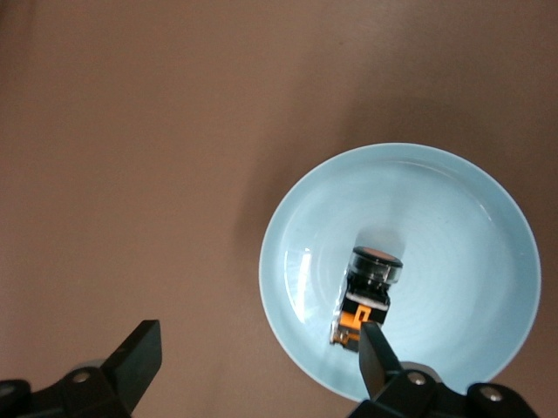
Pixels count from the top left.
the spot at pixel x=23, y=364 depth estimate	12.3 in
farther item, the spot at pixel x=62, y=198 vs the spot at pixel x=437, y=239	the spot at pixel x=62, y=198
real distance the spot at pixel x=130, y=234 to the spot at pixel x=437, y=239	9.5 in
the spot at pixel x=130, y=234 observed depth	11.2 in
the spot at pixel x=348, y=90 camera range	9.7 in
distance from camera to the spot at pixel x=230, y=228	10.6 in
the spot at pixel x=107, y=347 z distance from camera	11.7 in
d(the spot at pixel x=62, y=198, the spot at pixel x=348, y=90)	10.2 in
